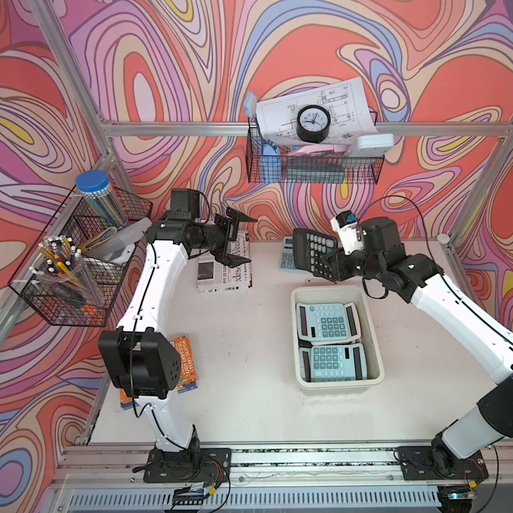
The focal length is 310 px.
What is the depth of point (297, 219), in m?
1.20
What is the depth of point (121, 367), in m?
0.48
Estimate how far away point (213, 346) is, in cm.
95.0
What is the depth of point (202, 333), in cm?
97.9
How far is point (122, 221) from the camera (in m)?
0.81
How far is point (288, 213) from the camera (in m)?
1.18
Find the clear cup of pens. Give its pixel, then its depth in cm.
(60, 266), 57.3 cm
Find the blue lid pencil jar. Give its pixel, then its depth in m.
(108, 208), 0.751 m
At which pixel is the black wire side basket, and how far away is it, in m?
(74, 274), 0.626 m
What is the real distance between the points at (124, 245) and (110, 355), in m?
0.35
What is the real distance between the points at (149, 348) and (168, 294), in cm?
11.0
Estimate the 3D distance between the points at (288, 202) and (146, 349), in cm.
79.8
